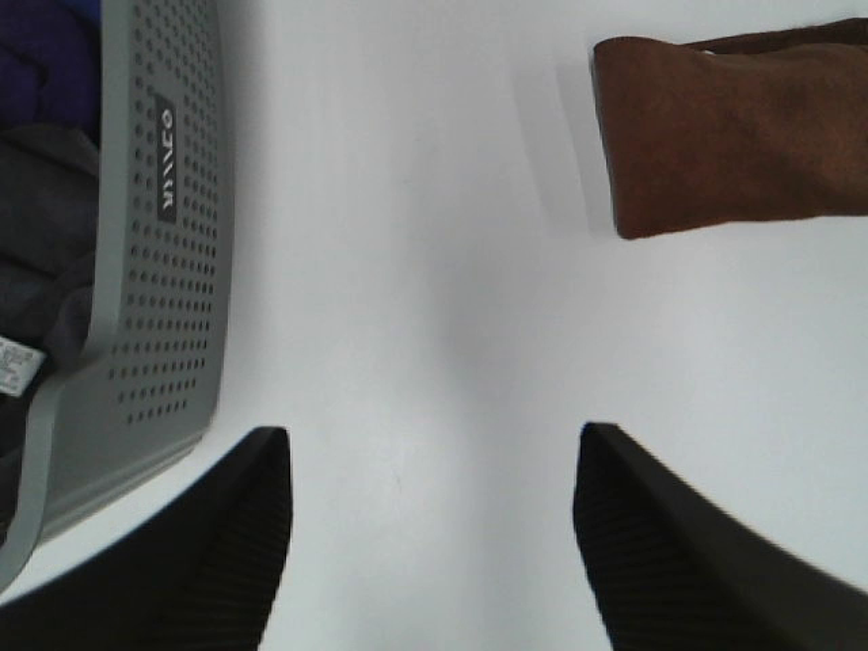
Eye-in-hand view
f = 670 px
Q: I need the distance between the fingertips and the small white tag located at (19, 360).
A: About 13.5 in
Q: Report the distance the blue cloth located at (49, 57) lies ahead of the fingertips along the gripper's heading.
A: About 11.9 in
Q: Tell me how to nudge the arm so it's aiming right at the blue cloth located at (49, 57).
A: Left 8.2 in; up 2.5 in
